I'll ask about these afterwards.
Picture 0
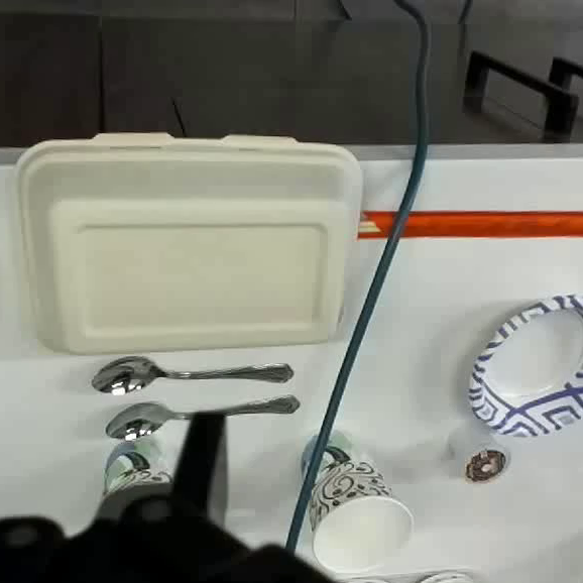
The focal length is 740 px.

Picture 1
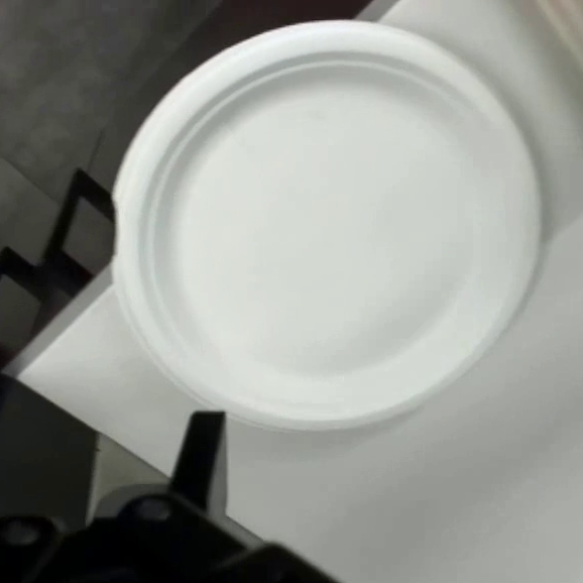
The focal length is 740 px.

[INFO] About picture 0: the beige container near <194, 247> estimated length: 22 cm
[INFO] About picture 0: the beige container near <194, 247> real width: 14 cm
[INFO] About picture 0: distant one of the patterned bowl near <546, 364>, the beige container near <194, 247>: The patterned bowl
